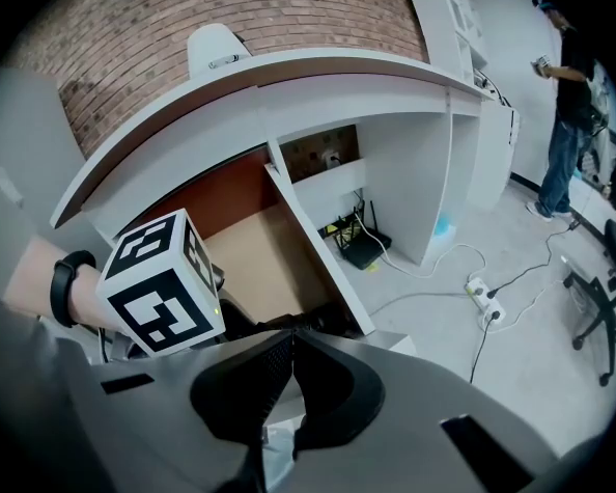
Point (261, 277) has a depth from the camera of 26.4 centimeters.
The direct distance between point (385, 267) and point (337, 141) works out to 67.9 centimeters.
Relative to the camera, point (196, 200) sits at a depth of 22.0 centimeters.
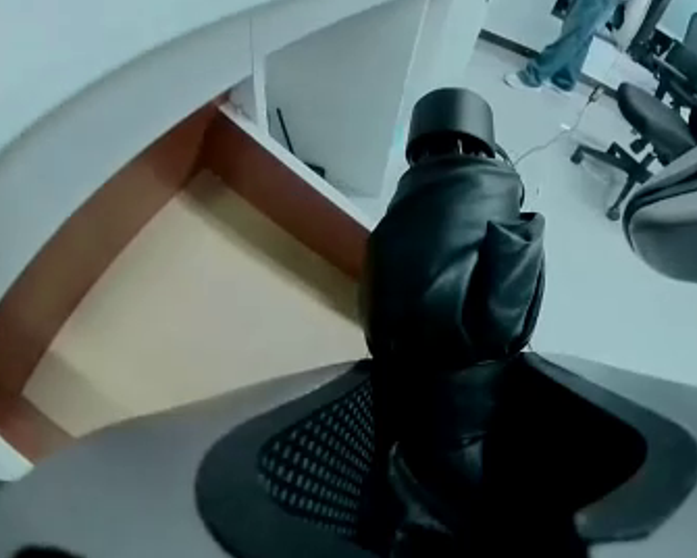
Point (190, 396) has a depth from the camera of 28.2 centimeters.
The direct distance between point (173, 130) and point (190, 396) works out to 21.8 centimeters.
Relative to the camera, point (687, 100) sits at a depth of 107.7 centimeters.
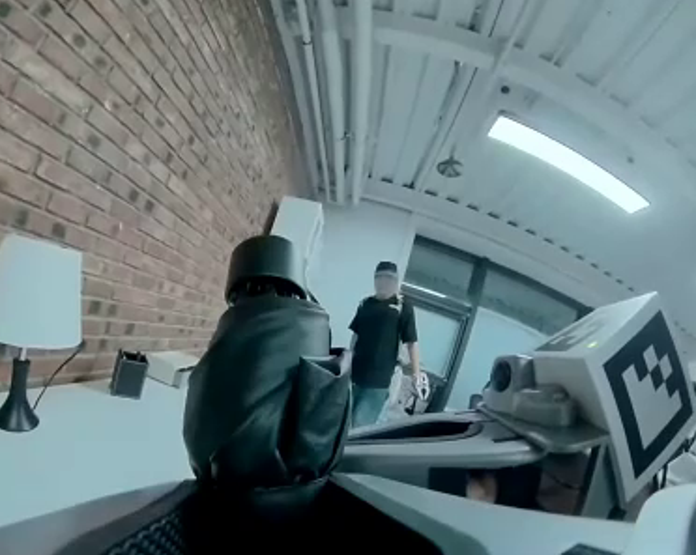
Point (494, 253) has a depth from the camera of 334.2 centimeters.
The direct distance between point (73, 255) and point (494, 253) works out to 368.3 centimeters.
Relative to the camera, point (73, 255) sits at a depth of 34.0 centimeters.
